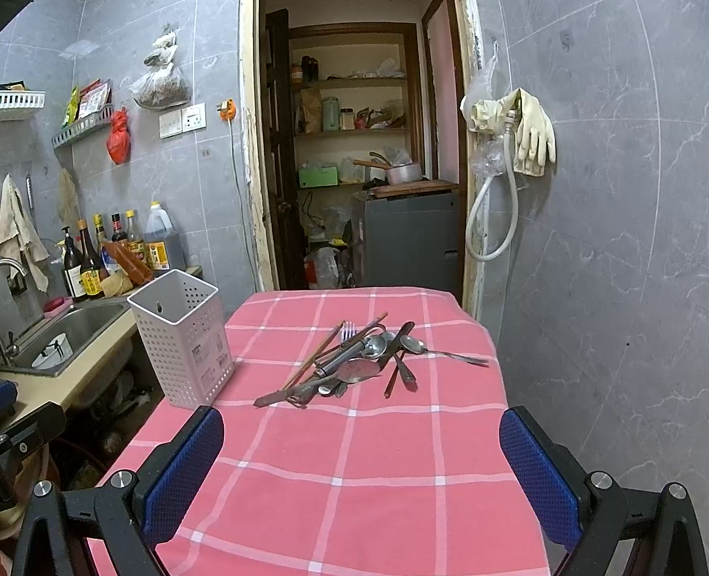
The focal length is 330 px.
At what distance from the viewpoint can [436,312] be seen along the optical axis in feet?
1.953

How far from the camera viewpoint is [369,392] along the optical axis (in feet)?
1.357

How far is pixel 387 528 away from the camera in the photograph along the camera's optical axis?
228 millimetres

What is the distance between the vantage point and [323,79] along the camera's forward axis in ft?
6.329

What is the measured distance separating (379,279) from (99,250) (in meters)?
1.168

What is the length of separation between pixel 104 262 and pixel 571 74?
144.7 cm

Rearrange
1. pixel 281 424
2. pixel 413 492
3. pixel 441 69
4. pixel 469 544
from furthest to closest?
1. pixel 441 69
2. pixel 281 424
3. pixel 413 492
4. pixel 469 544

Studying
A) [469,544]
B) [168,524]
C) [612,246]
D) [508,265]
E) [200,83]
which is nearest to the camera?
[168,524]

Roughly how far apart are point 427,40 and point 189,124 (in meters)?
1.692

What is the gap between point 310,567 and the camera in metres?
0.190

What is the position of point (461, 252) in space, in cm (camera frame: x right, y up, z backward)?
(39.1, 13.4, -115.1)

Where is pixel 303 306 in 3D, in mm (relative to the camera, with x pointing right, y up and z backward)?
(-105, -37, -664)

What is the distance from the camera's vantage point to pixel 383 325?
0.583 m

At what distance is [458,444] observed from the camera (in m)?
0.313

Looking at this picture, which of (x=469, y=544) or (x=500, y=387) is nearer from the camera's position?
(x=469, y=544)

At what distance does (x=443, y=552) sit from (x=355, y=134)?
233.7 cm

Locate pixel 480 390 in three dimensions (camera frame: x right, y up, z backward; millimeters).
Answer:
(164, -131, -388)

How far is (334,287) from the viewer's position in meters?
2.015

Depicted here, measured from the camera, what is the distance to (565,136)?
2.074 feet

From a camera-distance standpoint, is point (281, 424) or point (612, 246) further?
point (612, 246)

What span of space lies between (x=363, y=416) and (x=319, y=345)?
7.67 inches

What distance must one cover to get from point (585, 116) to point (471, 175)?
482 mm

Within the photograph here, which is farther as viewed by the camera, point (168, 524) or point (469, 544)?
point (469, 544)
